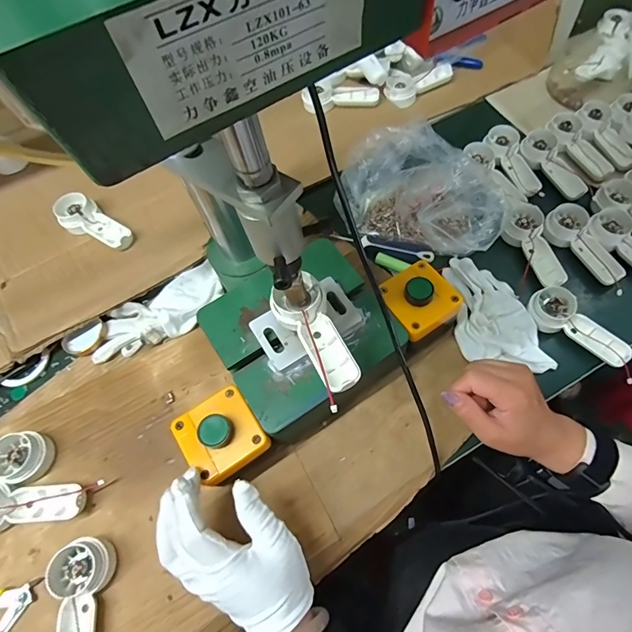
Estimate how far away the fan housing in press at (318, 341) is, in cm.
33.4
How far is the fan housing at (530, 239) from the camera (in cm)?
46.9
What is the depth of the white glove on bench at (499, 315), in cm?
44.5
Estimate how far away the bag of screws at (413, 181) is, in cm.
48.2
